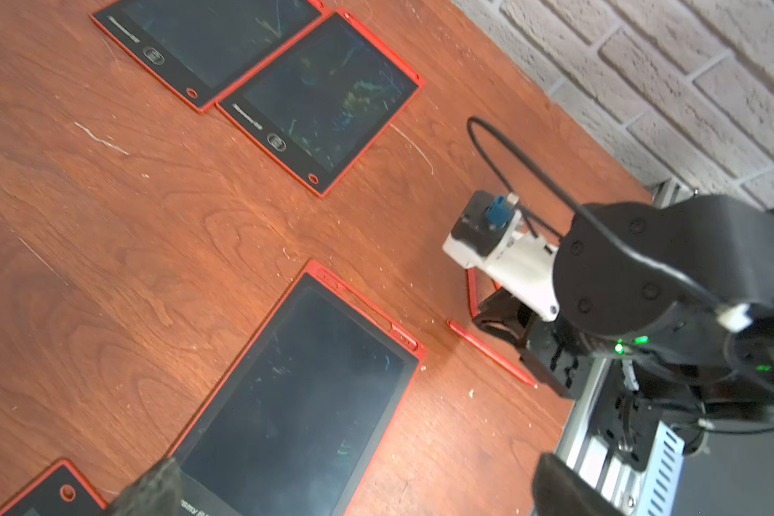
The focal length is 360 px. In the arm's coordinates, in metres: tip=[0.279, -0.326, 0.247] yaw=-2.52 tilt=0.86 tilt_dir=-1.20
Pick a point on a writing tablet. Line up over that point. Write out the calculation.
Writing tablet: at (273, 451)
Going straight down, the gripper lands at: (288, 424)
Error right in the image: about -0.011 m
Error up in the image: about -0.019 m
Image right, in the arm's axes = (cos(yaw), sin(yaw)) = (cos(-2.52), sin(-2.52)) = (-0.813, -0.582)
Image up, in the arm's axes = (-sin(yaw), cos(yaw)) = (0.582, -0.813)
Move = error right * image right + error up * image up = -0.011 * (-0.813, -0.582) + (-0.019) * (0.582, -0.813) = (-0.002, 0.022) m
New position = tip + move = (0.279, -0.326) + (-0.002, 0.022) = (0.277, -0.304) m
Length of the move = sqrt((-0.002)^2 + 0.022^2) = 0.022 m
Already lined up (within 0.02 m)? 0.022 >= 0.02, so no
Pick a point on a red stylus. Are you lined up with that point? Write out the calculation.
Red stylus: at (459, 328)
Going straight down, the gripper lands at: (288, 424)
Error right in the image: about 0.166 m
Error up in the image: about 0.081 m
Image right, in the arm's axes = (cos(yaw), sin(yaw)) = (cos(-2.52), sin(-2.52)) = (-0.813, -0.582)
Image up, in the arm's axes = (-sin(yaw), cos(yaw)) = (0.582, -0.813)
Move = error right * image right + error up * image up = 0.166 * (-0.813, -0.582) + 0.081 * (0.582, -0.813) = (-0.088, -0.162) m
New position = tip + move = (0.279, -0.326) + (-0.088, -0.162) = (0.191, -0.488) m
Length of the move = sqrt((-0.088)^2 + (-0.162)^2) = 0.184 m
Lined up (within 0.02 m)? 0.184 >= 0.02, so no
